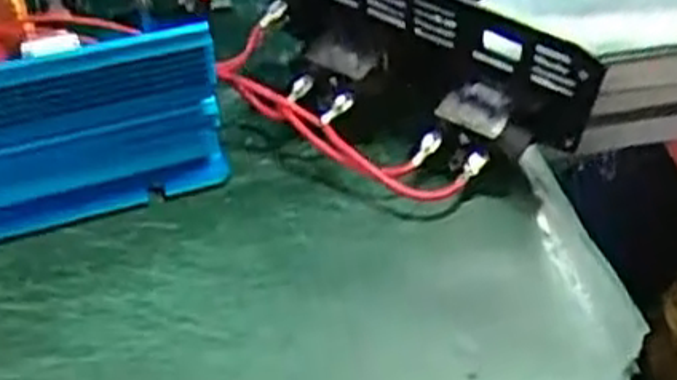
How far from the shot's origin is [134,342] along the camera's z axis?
308 mm

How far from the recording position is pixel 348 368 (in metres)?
0.310

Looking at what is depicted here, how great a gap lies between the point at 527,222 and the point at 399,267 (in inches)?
2.08

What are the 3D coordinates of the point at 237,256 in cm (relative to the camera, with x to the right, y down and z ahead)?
(-3.4, 2.3, 33.8)

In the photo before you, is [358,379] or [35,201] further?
[35,201]

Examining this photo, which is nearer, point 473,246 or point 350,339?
point 350,339

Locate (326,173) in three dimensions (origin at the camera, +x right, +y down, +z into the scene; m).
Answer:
(-0.004, -0.006, 0.369)

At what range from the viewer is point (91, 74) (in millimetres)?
329

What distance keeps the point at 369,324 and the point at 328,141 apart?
78 mm

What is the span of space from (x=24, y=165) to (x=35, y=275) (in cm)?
4.0

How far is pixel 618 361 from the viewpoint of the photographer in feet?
1.028

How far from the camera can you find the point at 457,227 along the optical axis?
0.350 m

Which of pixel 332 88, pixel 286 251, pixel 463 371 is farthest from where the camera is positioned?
pixel 332 88

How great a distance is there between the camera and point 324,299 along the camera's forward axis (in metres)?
0.324

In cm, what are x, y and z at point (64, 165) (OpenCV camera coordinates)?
(-9.6, -0.9, 34.9)

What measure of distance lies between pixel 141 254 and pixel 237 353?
0.175 ft

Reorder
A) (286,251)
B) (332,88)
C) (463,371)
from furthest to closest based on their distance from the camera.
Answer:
(332,88)
(286,251)
(463,371)

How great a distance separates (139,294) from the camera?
32.3 cm

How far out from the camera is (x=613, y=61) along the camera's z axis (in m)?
0.429

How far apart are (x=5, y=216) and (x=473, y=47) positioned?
17.7cm

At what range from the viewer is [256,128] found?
0.386 m

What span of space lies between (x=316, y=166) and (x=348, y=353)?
0.086m

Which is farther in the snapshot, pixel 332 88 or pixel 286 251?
pixel 332 88
